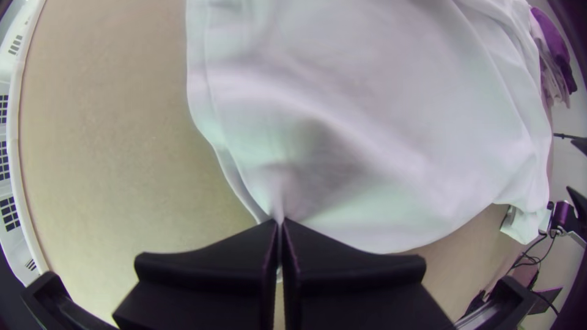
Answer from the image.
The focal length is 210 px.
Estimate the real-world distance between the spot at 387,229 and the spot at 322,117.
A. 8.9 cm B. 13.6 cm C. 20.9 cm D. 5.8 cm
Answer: A.
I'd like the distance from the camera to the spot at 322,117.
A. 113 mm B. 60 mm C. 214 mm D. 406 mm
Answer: A.
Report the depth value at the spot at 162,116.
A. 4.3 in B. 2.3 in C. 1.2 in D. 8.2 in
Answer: A.
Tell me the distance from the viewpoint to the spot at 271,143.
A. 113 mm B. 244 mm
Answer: A.
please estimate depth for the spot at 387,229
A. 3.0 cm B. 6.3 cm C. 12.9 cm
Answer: C.
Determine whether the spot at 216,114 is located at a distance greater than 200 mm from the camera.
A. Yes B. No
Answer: B.
